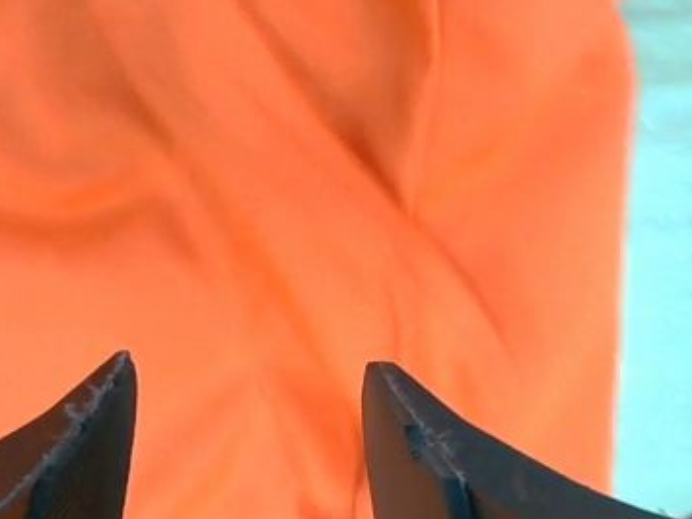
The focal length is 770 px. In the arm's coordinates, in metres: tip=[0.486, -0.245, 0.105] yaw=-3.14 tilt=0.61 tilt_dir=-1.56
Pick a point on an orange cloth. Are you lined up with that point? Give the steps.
Orange cloth: pixel (242, 96)
Going straight down, the gripper lands at: (259, 259)
Offset right in the picture ~ -0.005 m
Offset up in the picture ~ 0.049 m
Picture right, in the arm's axes = (cos(yaw), sin(yaw)) = (cos(-3.14), sin(-3.14)) = (-1.000, -0.002)
Picture up, in the arm's axes = (-sin(yaw), cos(yaw)) = (0.002, -1.000)
Move = offset right * picture right + offset up * picture up = -0.005 * (-1.000, -0.002) + 0.049 * (0.002, -1.000) = (0.005, -0.049) m
Goal = tip + move = (0.486, -0.245) + (0.005, -0.049) = (0.491, -0.294) m
Length of the move = sqrt(0.005**2 + (-0.049)**2) = 0.049 m
Lined up (within 0.02 m)? 0.049 >= 0.02, so no
